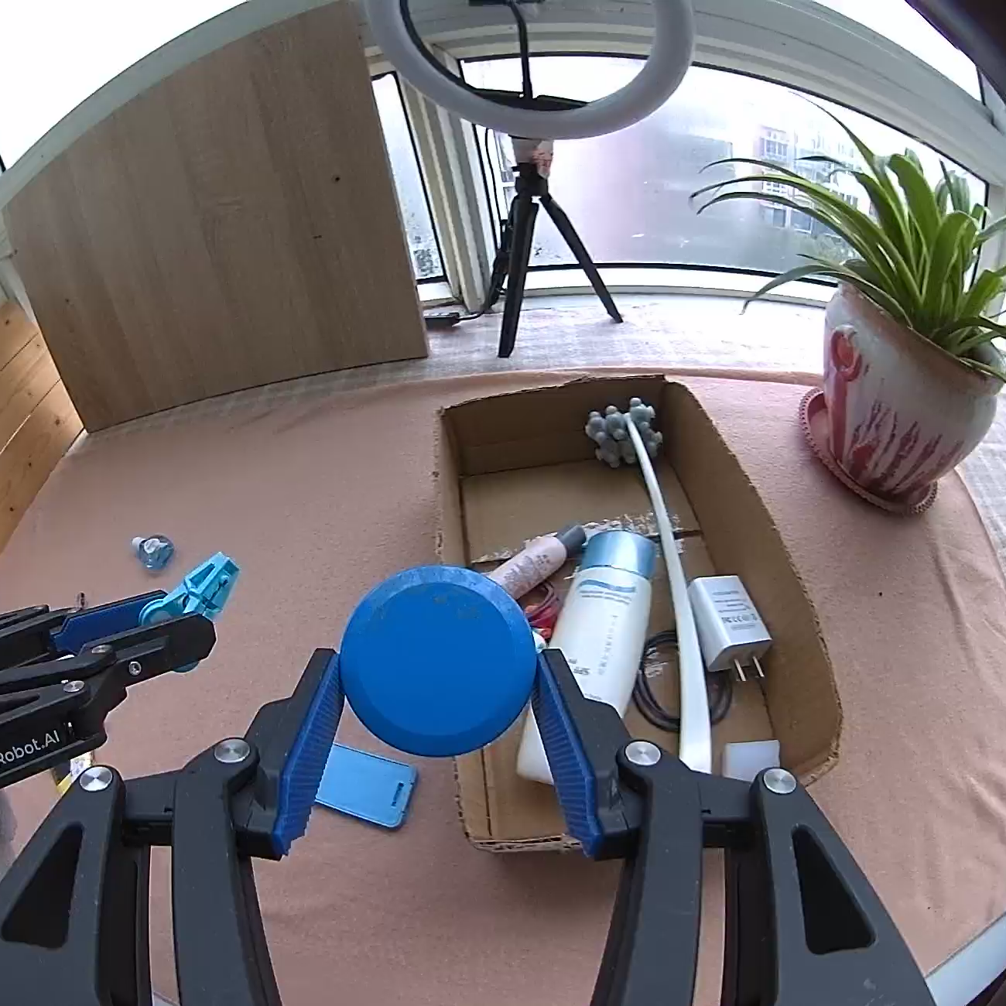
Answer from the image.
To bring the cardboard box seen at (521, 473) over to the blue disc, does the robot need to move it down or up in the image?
Down
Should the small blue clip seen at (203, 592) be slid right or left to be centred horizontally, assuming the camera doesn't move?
Right
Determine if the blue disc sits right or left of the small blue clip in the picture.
Right
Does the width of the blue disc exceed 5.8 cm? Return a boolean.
False
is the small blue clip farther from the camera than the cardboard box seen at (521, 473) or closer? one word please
Closer
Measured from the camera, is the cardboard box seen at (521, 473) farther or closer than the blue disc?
Farther
